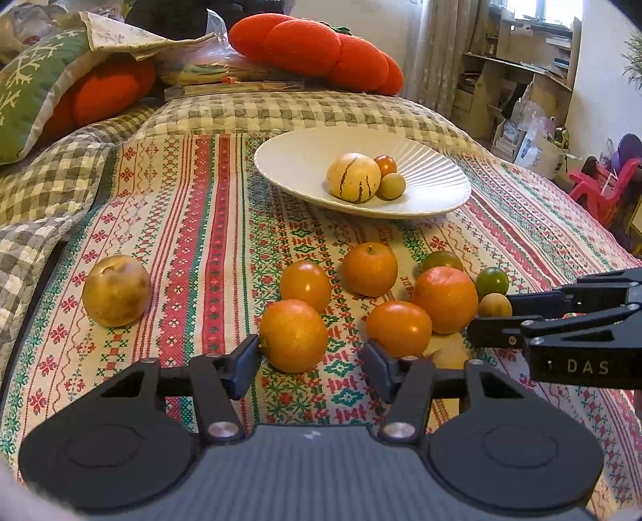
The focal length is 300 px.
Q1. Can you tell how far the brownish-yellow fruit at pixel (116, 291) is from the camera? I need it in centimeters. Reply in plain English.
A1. The brownish-yellow fruit at pixel (116, 291) sits 15.2 cm from the camera.

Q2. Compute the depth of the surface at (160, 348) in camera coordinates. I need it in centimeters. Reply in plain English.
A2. From the viewpoint of this photo, the surface at (160, 348) is 16.1 cm away.

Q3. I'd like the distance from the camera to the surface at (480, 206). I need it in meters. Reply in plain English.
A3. From the viewpoint of this photo, the surface at (480, 206) is 0.321 m away.

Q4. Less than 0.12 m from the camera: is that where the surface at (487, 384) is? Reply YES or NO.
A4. YES

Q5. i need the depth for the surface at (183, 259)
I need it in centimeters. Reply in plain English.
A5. Seen from the camera, the surface at (183, 259) lies at a depth of 22.0 cm.

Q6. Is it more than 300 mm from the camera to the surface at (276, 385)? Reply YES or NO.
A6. NO

